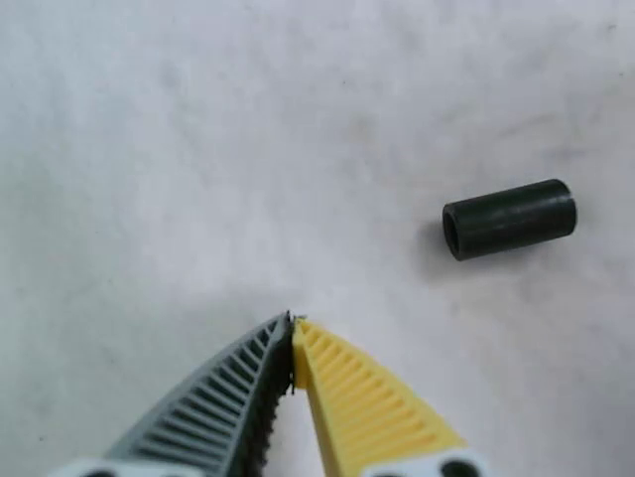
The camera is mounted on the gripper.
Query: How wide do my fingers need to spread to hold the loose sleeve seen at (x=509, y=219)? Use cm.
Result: 1.7 centimeters
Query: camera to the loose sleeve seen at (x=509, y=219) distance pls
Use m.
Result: 0.131 meters
